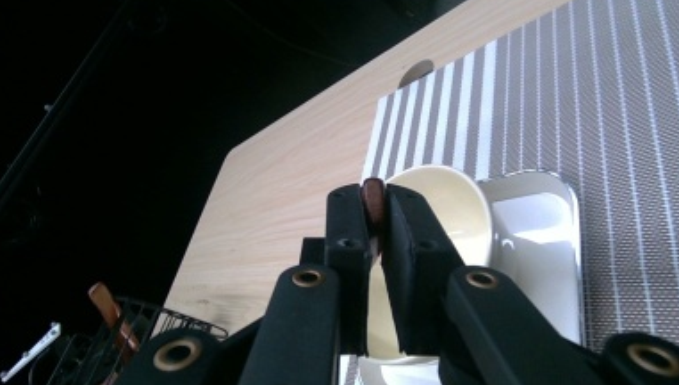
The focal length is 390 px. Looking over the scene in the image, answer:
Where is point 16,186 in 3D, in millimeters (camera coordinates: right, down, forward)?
(-885, -17, 1039)

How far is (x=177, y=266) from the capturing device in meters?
1.283

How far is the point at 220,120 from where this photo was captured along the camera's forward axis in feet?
4.706

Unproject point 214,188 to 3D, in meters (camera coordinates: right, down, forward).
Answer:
(-0.269, -0.010, 0.831)

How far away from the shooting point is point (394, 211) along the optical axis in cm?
9.6

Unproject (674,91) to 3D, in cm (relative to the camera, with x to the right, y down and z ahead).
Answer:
(19.1, -5.7, 22.2)

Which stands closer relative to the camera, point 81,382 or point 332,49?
point 81,382

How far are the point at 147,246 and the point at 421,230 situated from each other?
1.322 meters

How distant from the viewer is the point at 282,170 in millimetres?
595

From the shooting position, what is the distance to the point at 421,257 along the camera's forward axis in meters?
0.075

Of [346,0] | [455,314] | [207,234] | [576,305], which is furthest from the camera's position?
[346,0]

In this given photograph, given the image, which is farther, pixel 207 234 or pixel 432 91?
pixel 207 234

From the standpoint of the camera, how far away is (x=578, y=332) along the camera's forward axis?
202mm

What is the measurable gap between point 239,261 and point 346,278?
1.686ft

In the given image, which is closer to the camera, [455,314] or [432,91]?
[455,314]

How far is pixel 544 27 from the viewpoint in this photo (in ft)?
1.046

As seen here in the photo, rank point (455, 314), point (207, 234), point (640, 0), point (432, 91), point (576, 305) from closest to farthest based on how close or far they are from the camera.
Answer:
point (455, 314)
point (576, 305)
point (640, 0)
point (432, 91)
point (207, 234)

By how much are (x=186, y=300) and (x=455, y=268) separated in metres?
0.670

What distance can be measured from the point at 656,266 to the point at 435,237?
0.178 meters

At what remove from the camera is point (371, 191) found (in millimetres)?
115

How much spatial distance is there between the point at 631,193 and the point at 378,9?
1.493 metres

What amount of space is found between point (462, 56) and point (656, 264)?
0.859 ft

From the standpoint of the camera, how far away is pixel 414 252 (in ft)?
0.247
